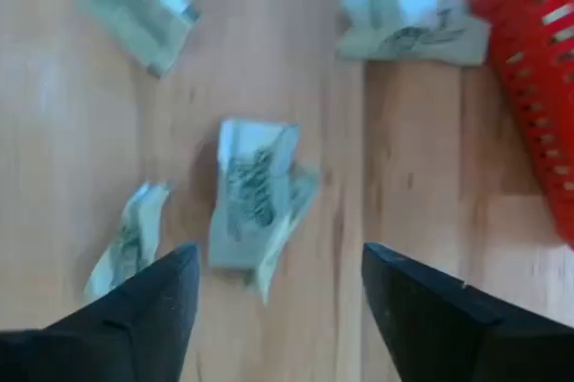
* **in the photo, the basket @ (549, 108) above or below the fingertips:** above
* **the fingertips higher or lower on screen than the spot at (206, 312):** higher
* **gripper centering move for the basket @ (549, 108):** right: 4 inches, up: 2 inches
